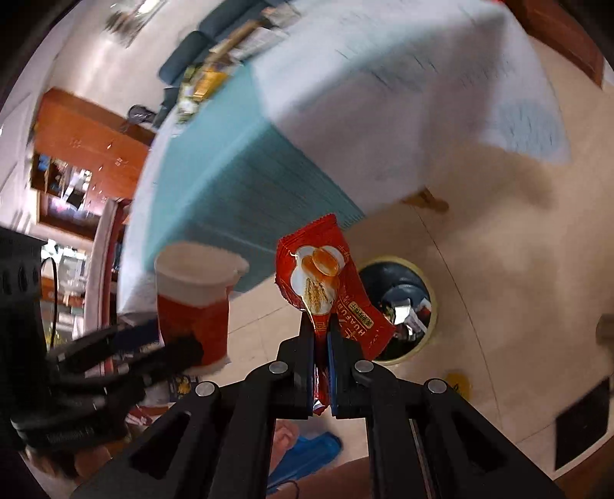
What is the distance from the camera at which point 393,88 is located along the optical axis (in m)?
0.145

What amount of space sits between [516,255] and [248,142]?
0.849 meters

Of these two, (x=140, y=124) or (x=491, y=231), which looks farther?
(x=140, y=124)

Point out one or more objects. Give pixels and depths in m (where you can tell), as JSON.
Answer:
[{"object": "red snack wrapper", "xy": [326, 280], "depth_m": 0.110}, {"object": "cup", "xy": [195, 299]}, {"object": "round bin", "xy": [399, 307], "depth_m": 0.725}]

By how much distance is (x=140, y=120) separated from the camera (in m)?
1.970

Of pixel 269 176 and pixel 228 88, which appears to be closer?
pixel 269 176

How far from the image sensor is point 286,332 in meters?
1.033

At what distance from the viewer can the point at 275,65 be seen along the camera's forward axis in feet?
0.595

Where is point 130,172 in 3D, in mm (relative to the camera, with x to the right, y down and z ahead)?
(-2467, -1186, 2257)

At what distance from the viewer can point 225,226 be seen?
22.6 centimetres

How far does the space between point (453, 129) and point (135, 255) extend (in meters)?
0.441

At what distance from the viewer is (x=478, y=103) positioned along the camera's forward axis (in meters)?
0.168

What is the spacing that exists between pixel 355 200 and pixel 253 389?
23.9 cm

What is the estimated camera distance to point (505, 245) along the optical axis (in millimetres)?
617

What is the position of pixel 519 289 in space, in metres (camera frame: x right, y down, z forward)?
(0.670, 0.090, 0.566)

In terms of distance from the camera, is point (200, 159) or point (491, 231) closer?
point (200, 159)

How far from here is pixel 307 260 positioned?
0.115m

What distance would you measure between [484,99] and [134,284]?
19.39 inches
